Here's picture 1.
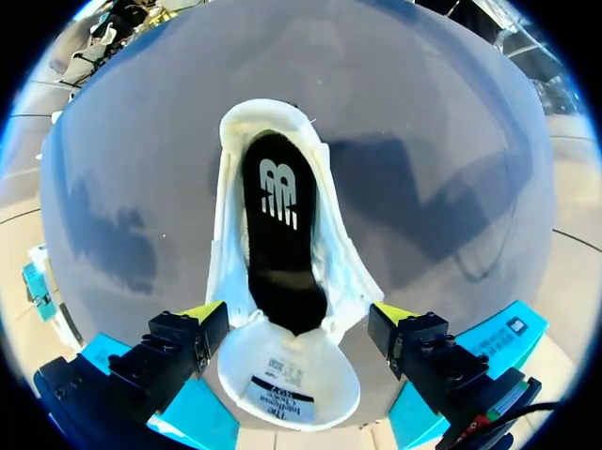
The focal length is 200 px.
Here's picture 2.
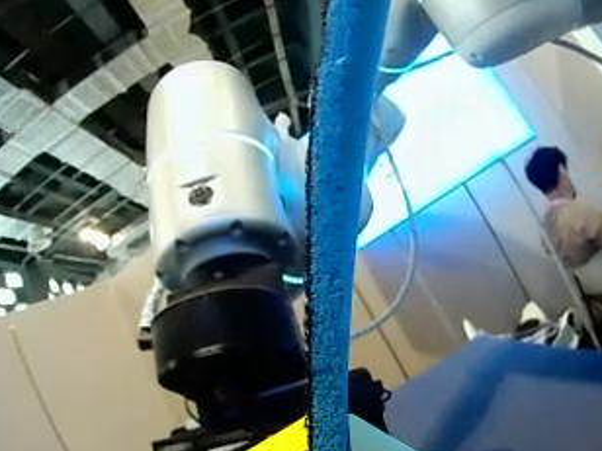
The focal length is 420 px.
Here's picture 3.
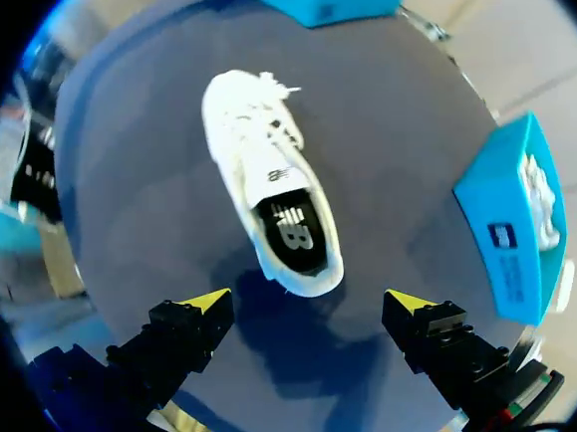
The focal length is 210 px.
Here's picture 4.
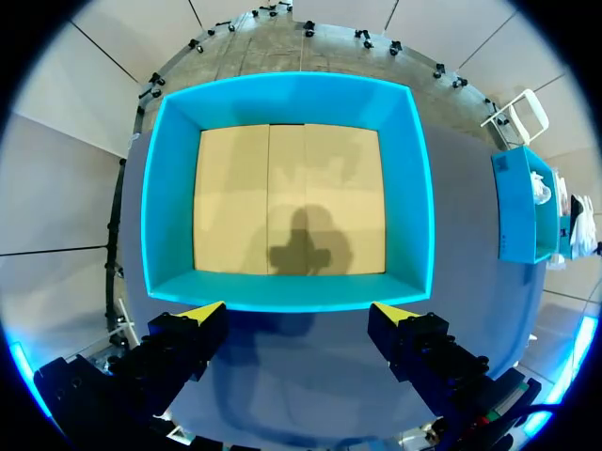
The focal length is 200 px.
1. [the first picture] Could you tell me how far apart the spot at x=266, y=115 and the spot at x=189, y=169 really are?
159 mm
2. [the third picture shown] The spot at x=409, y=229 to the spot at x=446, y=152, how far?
170 mm
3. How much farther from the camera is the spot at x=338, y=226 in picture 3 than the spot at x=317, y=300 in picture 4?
47 mm
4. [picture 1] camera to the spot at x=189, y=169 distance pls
195 mm
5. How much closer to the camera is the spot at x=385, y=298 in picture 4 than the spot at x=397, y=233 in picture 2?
1967 mm
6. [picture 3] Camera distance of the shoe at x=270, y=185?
159 mm
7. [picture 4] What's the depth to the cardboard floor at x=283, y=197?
340 mm
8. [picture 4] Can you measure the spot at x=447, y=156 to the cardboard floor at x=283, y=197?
390 mm
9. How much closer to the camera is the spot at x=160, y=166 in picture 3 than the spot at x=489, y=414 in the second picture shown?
242 mm
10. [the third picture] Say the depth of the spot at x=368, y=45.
294 mm
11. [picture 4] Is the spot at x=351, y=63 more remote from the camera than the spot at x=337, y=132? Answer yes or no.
yes
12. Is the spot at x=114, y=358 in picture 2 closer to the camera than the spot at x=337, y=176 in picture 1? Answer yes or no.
no
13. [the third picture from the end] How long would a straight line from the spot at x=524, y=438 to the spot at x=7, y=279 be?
8592 mm
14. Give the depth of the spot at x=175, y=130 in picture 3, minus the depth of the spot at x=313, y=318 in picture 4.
-76 mm
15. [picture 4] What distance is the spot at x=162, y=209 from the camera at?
242 mm
